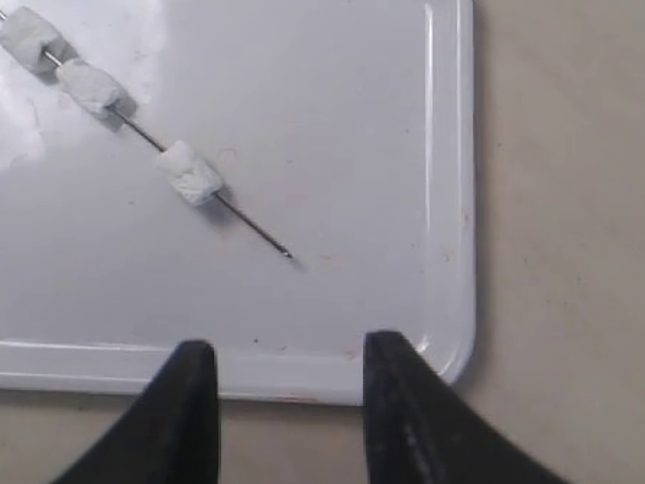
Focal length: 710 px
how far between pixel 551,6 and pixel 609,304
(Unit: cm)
13 centimetres.
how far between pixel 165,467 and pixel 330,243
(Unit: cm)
22 centimetres.
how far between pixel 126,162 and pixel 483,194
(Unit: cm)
15 centimetres.
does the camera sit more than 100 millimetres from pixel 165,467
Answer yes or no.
No.
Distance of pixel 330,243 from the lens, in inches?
12 inches.
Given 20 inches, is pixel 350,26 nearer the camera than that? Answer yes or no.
Yes.
